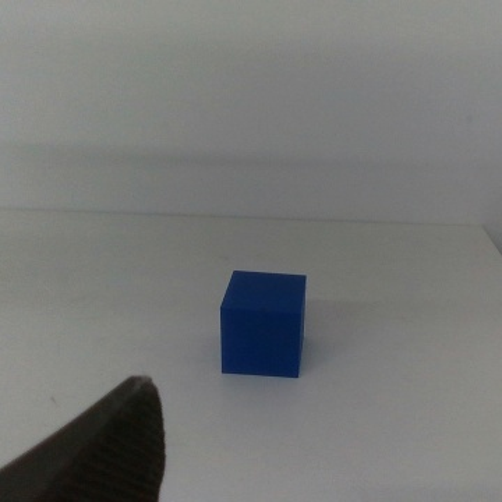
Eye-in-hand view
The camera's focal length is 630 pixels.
the blue cube camera range = 40 cm
L/R of the blue cube w.r.t. gripper = left
